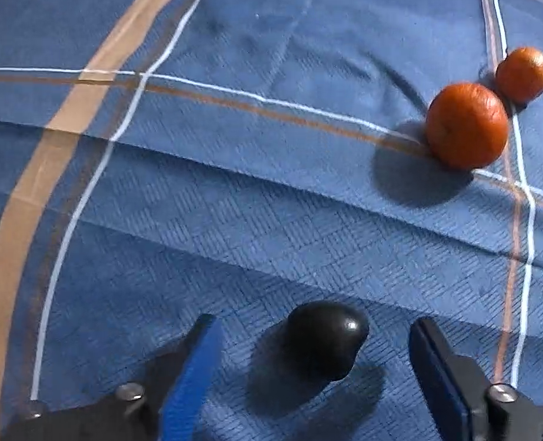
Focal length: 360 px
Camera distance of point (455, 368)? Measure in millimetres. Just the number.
80

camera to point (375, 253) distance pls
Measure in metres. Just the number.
0.140

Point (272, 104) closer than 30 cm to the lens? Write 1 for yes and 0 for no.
1

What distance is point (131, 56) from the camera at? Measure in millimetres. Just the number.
176

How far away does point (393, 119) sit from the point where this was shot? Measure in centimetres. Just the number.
16.3

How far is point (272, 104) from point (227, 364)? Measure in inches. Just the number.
4.5

